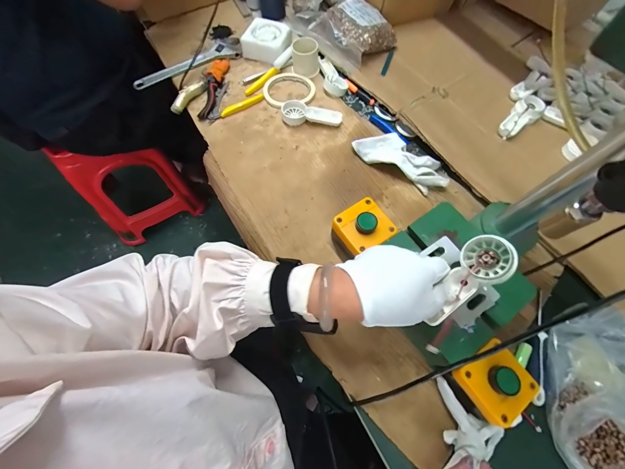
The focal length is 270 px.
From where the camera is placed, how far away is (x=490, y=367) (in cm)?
30.8

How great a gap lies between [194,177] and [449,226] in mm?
1035

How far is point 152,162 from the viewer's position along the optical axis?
87.9cm

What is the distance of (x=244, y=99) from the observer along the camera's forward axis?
0.538 meters

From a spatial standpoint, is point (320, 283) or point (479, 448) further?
point (479, 448)

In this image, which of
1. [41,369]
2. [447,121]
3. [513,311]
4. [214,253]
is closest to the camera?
[41,369]

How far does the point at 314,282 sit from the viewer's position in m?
0.270

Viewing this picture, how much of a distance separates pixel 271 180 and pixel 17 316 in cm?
34.5

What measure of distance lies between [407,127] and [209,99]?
38.4cm

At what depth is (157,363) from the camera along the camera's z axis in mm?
247

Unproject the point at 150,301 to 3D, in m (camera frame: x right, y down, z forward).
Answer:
(-0.156, 0.064, 0.262)

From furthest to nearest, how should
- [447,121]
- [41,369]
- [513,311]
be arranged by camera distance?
1. [447,121]
2. [513,311]
3. [41,369]

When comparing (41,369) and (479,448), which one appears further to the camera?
(479,448)

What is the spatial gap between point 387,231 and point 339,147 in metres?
0.204

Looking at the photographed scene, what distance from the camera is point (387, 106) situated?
1.735 feet

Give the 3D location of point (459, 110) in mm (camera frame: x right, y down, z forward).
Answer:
(287, -242, 533)

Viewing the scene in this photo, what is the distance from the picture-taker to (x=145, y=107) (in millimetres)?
657

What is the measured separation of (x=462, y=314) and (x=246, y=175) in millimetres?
379

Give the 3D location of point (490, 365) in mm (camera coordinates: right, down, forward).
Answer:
(201, 148, 309)

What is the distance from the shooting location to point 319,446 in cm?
42.4

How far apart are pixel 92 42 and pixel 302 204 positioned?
669 millimetres

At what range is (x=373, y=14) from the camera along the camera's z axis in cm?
55.8
